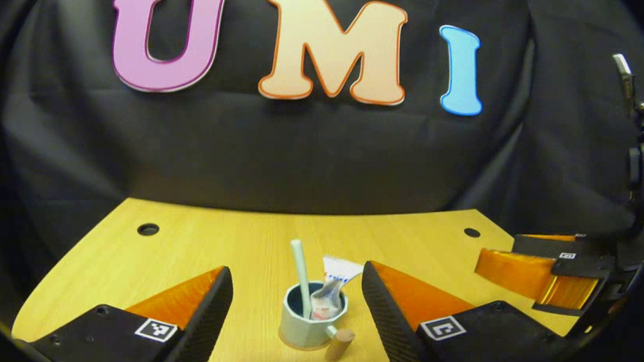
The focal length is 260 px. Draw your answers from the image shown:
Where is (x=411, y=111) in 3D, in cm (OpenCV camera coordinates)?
(23.4, -19.9, 60.1)

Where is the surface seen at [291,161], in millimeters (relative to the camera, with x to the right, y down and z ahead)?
(-72, -53, 604)

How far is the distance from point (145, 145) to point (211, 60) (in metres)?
0.281

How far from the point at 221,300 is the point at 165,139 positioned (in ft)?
1.742

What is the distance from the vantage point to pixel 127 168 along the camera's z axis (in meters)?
0.511

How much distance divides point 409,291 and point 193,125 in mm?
554

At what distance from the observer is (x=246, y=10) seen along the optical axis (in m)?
0.408

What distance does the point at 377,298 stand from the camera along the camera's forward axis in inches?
4.64

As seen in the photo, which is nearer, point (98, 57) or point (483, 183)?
point (98, 57)

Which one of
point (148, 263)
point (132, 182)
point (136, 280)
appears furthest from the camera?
point (132, 182)

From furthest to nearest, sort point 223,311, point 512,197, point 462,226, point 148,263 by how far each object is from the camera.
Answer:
point 512,197 > point 462,226 > point 148,263 > point 223,311

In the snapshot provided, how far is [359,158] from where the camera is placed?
636mm

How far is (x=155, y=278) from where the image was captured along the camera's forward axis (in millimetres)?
362

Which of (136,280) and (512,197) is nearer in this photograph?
(136,280)

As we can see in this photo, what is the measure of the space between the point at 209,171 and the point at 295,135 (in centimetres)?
23.3

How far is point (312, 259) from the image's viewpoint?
1.697 ft

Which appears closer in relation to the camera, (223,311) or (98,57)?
(223,311)

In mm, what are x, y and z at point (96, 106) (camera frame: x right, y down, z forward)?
(-540, -193, 402)

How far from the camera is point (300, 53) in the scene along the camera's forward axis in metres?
0.480

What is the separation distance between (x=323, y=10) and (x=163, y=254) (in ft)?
2.281

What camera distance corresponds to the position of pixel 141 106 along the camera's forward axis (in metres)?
0.445

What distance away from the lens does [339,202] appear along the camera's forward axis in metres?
0.690

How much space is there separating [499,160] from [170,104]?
102.3 centimetres
